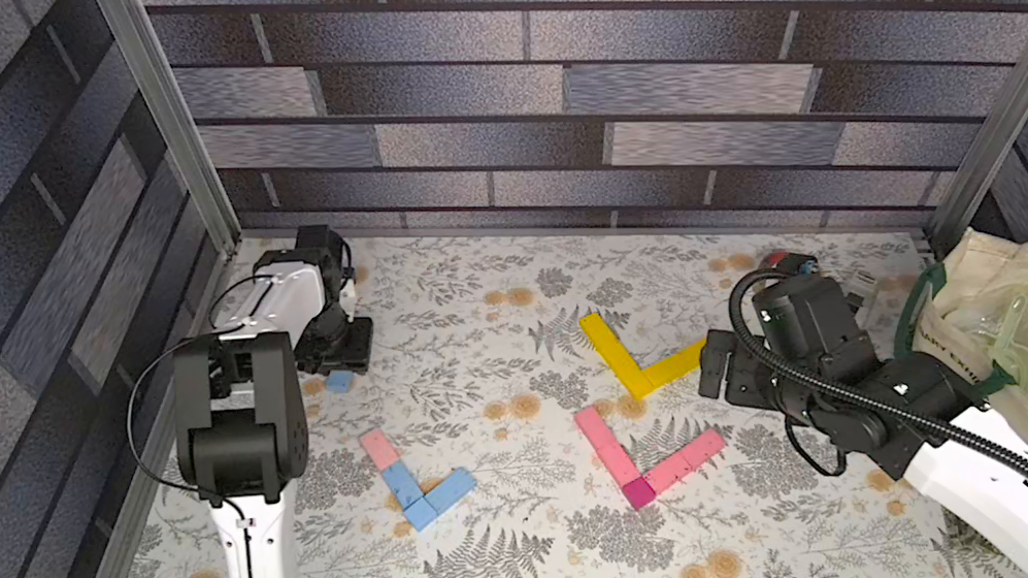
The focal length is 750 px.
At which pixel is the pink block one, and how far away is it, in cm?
(699, 451), 97.9 cm
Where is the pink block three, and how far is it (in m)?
(617, 457), 0.972 m
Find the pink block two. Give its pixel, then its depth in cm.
(669, 472), 95.8 cm
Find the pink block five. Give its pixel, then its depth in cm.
(597, 431), 100.2 cm
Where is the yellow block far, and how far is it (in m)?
(602, 336), 1.102 m
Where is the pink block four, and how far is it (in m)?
(377, 445), 0.986 m
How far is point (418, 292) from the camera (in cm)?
116.3
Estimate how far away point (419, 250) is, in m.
1.215
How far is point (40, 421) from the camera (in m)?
0.817
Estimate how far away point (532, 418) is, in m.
1.019
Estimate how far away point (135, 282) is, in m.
1.012
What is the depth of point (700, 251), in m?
1.221
